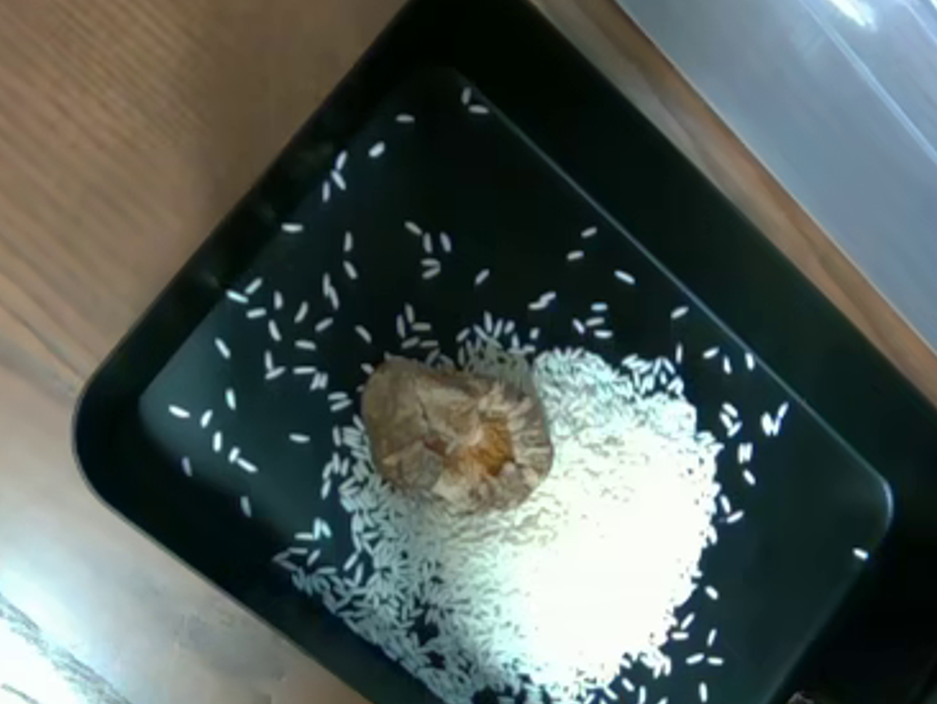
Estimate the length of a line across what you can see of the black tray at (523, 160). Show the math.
Physical size ≈ 28.9 cm
Edge pixels: (247, 199), (902, 700)
Apparent size = sqrt((902 - 247)^2 + (700 - 199)^2) = 825 px
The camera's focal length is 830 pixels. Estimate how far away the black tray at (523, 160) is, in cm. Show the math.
Depth = focal length * physical size / apparent size = 830 * 28.9 / 825 = 29.1 cm
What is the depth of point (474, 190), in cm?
28.0
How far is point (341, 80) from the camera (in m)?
0.258
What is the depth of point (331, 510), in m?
0.272
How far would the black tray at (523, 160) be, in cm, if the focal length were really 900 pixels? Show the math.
Depth = focal length * physical size / apparent size = 900 * 28.9 / 825 = 31.5 cm
